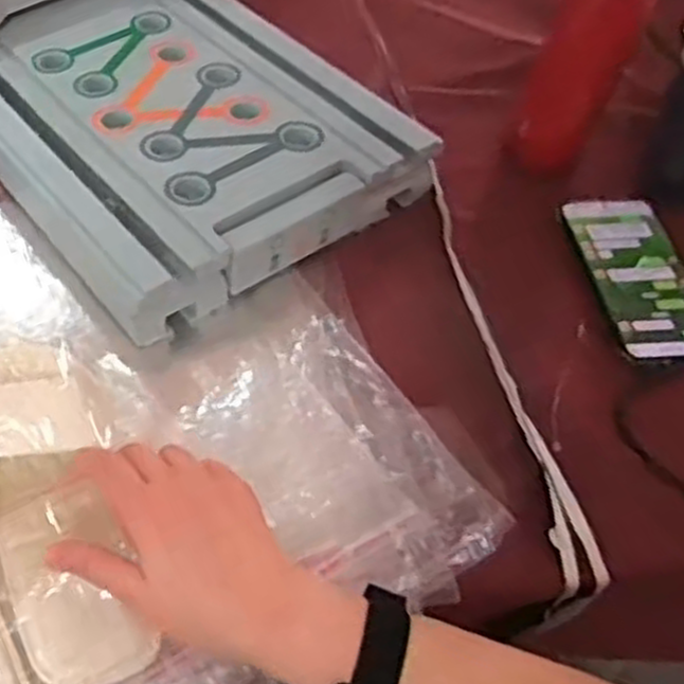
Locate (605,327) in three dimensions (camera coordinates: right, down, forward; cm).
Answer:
(18.7, -1.2, 68.4)

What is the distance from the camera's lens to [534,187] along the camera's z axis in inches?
32.60

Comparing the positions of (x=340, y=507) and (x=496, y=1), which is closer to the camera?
(x=340, y=507)

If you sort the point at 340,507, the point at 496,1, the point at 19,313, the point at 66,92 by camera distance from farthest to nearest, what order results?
the point at 496,1 > the point at 66,92 > the point at 19,313 > the point at 340,507

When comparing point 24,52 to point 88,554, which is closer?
point 88,554

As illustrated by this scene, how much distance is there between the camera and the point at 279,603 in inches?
16.83

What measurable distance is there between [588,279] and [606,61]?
18.1 centimetres

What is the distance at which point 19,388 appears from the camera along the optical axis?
1.667ft

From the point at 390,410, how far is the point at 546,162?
1.117ft

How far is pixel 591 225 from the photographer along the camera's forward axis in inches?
29.37

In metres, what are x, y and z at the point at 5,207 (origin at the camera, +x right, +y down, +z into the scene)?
(-0.292, -0.118, 0.677)

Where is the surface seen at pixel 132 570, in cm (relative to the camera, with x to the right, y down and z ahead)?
(-11.3, 12.3, 43.6)

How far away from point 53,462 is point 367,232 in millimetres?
326

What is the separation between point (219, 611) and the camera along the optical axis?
1.416 ft

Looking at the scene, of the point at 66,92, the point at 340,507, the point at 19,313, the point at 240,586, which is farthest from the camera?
the point at 66,92

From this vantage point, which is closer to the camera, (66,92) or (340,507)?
(340,507)

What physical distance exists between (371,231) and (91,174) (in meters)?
0.24

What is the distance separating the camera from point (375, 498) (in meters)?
0.55

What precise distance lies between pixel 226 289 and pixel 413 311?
0.464ft

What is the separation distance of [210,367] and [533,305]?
26.1 cm

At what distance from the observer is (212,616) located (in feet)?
1.42

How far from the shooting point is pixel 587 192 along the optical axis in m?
0.82

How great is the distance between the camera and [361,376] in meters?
0.61
